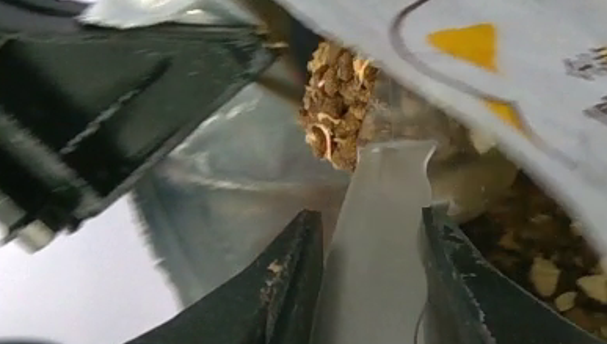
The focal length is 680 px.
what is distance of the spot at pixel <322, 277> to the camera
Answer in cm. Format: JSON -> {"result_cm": 14.1}
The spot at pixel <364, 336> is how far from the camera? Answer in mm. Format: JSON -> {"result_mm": 132}
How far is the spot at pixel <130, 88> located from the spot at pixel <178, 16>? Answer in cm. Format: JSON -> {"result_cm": 3.0}
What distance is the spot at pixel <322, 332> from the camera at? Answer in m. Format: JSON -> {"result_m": 0.132}
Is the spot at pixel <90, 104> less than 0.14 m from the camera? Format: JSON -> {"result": false}
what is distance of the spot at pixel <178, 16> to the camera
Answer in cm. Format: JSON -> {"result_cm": 22.5}
